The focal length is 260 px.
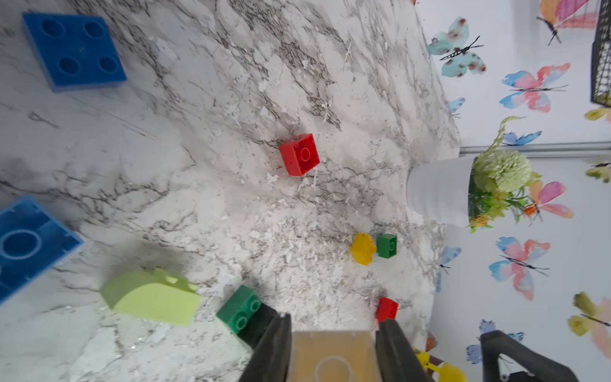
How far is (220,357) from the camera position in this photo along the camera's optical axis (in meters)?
0.24

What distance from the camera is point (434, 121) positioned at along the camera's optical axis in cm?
59.0

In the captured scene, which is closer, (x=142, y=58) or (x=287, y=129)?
(x=142, y=58)

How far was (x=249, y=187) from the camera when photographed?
0.810 ft

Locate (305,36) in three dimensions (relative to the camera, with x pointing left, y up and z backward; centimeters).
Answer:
(-0.1, 15.9, -28.0)

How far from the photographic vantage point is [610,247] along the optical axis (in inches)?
20.46

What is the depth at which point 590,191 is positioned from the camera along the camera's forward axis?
0.57 m

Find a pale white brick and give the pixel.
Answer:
(330, 371)

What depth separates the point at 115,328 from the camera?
18.5cm

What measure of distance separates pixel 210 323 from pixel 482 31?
24.50 inches

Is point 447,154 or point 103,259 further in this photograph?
point 447,154

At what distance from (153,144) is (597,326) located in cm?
84.8

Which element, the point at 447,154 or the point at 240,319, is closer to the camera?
the point at 240,319

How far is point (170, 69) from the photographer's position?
19.4 centimetres

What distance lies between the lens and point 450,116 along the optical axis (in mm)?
674

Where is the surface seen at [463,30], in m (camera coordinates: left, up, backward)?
(-0.313, 0.297, -0.472)

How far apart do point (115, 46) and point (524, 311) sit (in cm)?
85.0

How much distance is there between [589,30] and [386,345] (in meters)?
0.64
